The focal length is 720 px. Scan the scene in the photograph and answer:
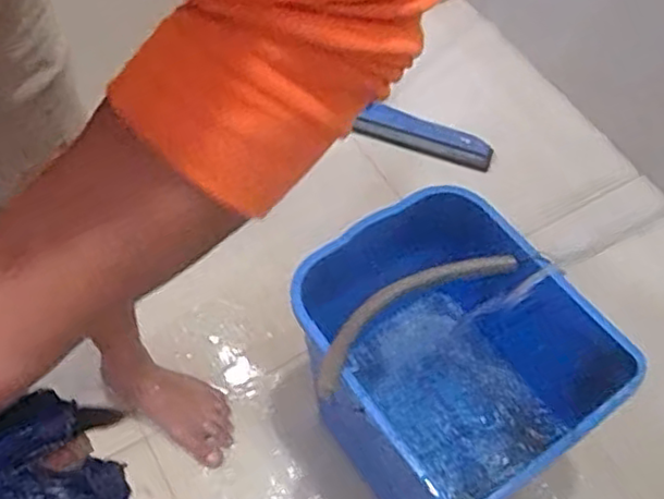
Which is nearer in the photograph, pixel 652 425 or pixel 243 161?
pixel 243 161

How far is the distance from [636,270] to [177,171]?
44.12 inches

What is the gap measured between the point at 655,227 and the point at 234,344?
0.760m

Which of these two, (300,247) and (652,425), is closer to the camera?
(652,425)

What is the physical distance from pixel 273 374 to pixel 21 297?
860 mm

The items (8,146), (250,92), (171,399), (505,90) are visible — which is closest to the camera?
(250,92)

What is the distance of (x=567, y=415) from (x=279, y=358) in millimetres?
446

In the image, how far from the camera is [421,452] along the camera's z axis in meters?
1.006

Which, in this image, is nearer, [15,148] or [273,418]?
[15,148]

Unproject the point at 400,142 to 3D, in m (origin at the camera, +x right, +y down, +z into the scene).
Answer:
(0.130, -0.205, 1.369)

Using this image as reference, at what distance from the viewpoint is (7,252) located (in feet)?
0.973

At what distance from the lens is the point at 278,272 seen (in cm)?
120.6

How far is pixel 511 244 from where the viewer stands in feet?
3.038

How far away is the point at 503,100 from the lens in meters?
1.431

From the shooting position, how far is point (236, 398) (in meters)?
1.102

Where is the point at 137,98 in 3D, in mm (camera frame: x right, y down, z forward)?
(-79, -61, 291)

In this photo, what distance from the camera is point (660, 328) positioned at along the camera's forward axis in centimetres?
117.9

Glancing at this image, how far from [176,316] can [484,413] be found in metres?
0.495

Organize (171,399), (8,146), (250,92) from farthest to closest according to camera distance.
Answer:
1. (171,399)
2. (8,146)
3. (250,92)

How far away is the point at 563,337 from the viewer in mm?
925

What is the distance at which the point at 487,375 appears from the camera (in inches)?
41.09

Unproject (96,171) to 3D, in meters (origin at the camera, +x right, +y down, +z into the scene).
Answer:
(-0.097, -0.032, 0.294)

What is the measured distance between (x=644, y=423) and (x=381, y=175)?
61.1 cm
